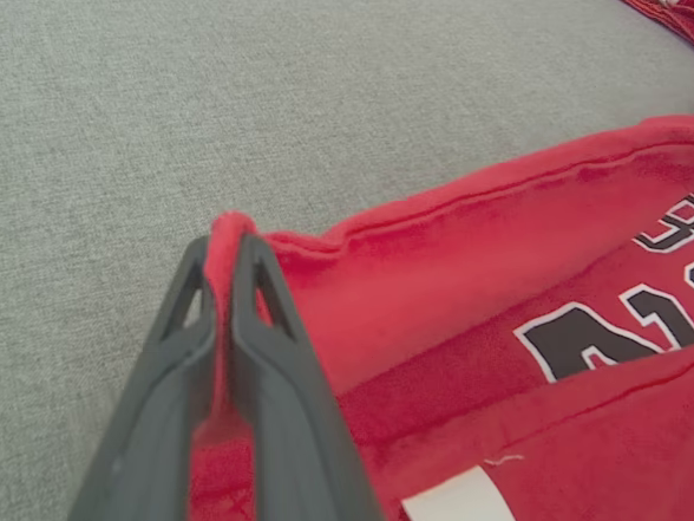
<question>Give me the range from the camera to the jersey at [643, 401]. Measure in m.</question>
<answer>Approximately 0.214 meters.</answer>
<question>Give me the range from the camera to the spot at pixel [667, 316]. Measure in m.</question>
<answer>Approximately 0.252 meters.</answer>
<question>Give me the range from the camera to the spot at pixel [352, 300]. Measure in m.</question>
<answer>Approximately 0.153 meters.</answer>
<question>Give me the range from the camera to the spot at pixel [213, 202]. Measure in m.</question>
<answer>Approximately 0.205 meters.</answer>
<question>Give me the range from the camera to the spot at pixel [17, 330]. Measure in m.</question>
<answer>Approximately 0.155 meters.</answer>
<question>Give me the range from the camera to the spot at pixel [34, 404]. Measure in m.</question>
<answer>Approximately 0.147 meters.</answer>
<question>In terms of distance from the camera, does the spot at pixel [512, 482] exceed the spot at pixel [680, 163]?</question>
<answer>No.</answer>
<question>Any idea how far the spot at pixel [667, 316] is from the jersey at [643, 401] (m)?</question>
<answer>Approximately 0.053 meters.</answer>
